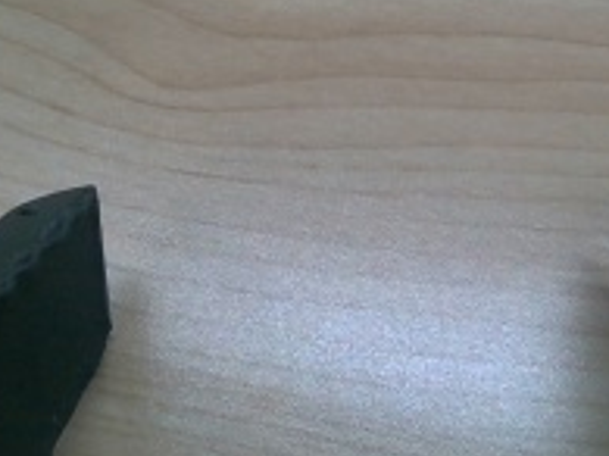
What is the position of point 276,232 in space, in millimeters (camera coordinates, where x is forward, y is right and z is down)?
(112, -5, 1)

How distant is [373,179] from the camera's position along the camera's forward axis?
4.57 inches

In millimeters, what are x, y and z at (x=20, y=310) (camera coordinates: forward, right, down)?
(70, -29, 8)

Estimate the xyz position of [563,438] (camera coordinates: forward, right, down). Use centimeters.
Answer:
(9.8, 3.7, 3.0)

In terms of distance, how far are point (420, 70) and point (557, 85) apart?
0.084 ft

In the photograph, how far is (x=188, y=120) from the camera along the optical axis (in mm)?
121

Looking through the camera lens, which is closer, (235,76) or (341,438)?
(341,438)

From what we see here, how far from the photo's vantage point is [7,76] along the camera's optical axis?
0.413 feet

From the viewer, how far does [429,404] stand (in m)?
0.10

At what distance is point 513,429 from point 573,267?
28mm

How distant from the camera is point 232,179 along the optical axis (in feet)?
0.38

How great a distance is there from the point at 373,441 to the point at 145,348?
3.7cm

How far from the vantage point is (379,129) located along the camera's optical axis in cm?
12.0

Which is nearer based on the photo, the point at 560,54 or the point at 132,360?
the point at 132,360

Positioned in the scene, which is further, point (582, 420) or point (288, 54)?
point (288, 54)

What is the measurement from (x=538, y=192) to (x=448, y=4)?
0.142ft

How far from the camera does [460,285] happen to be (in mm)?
108

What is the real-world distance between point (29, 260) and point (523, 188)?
79mm

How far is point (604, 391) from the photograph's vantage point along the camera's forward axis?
10.1 centimetres

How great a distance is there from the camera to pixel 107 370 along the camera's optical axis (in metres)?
0.10

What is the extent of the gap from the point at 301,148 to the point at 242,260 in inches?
0.91
